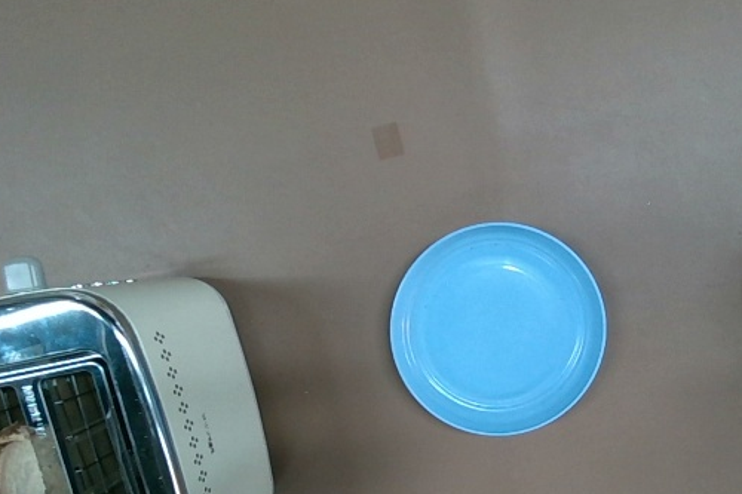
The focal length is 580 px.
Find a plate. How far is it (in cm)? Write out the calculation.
Location: (497, 318)
Edge pixels: (391, 329), (606, 329)
Size in the image = 606 − 391 = 215 px
Real size ≈ 20.0 cm
Depth = focal length × real size ÷ size in the image = 580 × 20.0 ÷ 215 = 54.0 cm
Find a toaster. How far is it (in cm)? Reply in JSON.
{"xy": [128, 370], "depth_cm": 37.2}
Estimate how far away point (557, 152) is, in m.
0.53
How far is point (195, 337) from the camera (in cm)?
45.5
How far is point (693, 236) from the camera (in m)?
0.54
